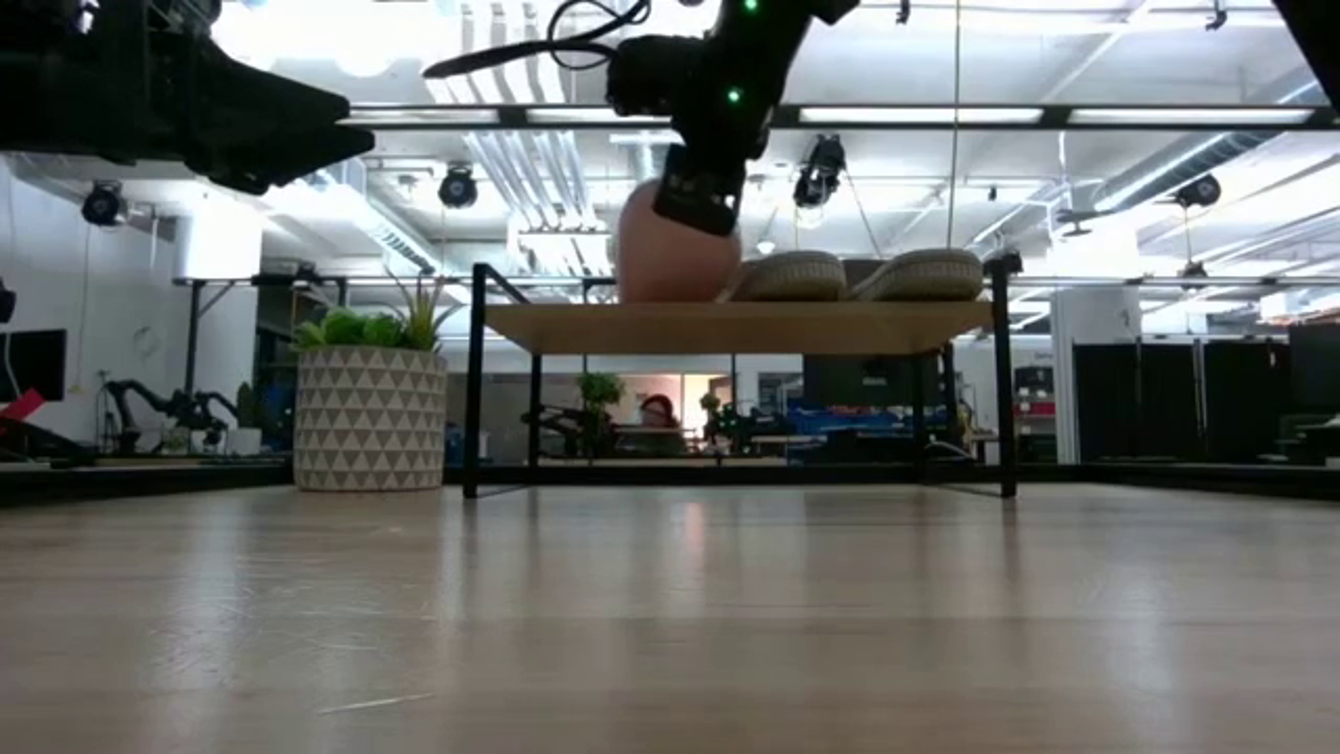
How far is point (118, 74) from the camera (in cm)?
31.8
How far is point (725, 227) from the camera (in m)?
0.44
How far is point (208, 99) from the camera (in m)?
0.36
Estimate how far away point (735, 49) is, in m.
0.41
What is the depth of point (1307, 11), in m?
0.39
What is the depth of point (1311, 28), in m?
0.40
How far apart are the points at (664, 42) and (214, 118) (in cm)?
27.3
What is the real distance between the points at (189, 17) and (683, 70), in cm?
29.5
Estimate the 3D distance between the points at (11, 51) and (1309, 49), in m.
0.73
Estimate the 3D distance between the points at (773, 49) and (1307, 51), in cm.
31.4
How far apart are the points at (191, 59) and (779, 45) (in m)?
0.31
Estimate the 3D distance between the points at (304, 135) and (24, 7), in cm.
14.5
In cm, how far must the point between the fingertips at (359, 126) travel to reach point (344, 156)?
3.9
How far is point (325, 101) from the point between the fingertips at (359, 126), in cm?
4.1
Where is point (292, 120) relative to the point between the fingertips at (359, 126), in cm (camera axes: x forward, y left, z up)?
-4.8, 1.5, -1.4
